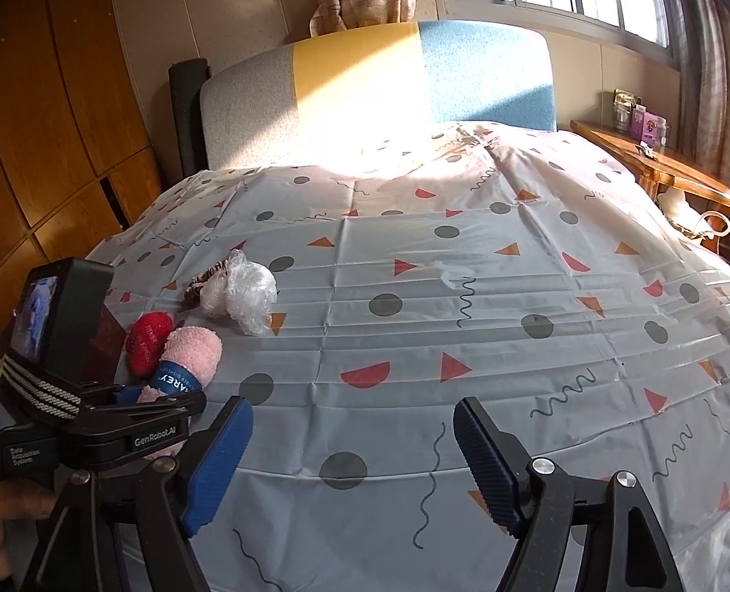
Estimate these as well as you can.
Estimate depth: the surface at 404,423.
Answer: about 0.205 metres
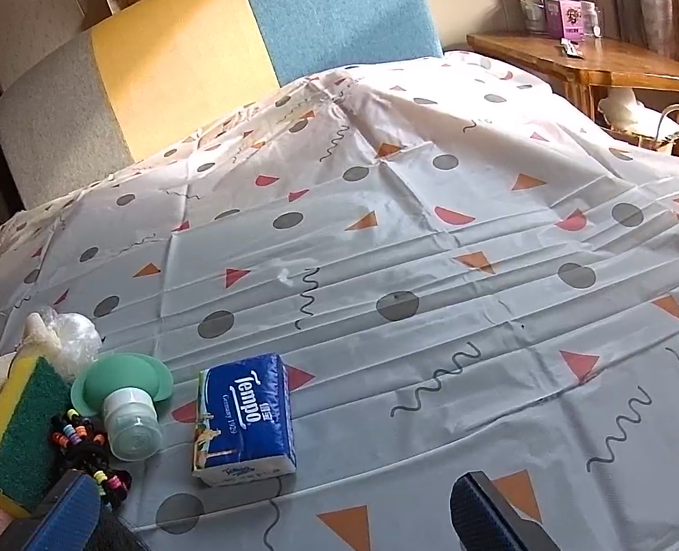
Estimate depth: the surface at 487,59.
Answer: about 0.732 metres
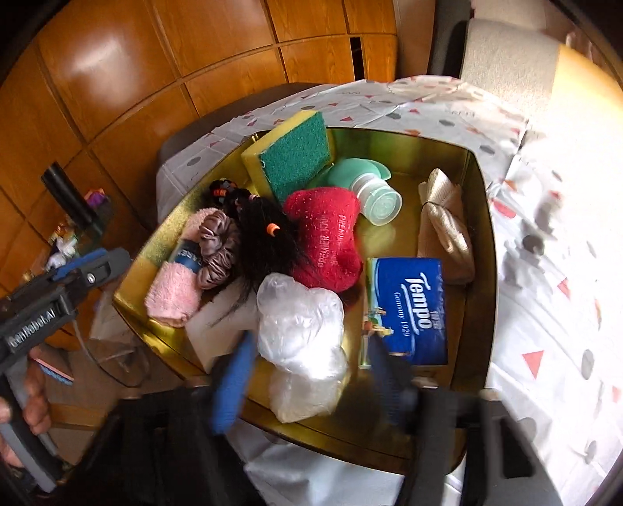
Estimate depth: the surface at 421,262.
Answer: about 0.147 metres
